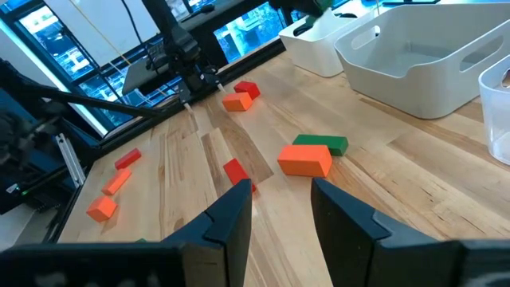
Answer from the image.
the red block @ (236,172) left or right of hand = left
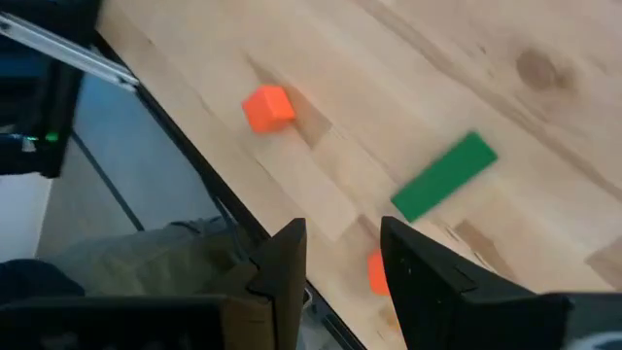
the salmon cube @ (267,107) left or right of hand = left
